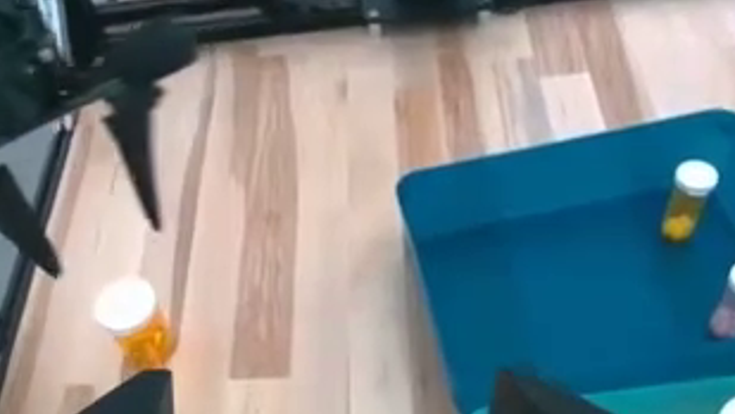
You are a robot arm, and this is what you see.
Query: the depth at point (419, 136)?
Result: 724 millimeters.
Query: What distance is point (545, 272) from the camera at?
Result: Around 609 millimeters.
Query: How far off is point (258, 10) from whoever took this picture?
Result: Point (258, 10) sits about 851 millimeters away.
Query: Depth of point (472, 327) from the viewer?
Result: Roughly 581 millimeters.
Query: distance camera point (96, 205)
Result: 699 millimeters from the camera.
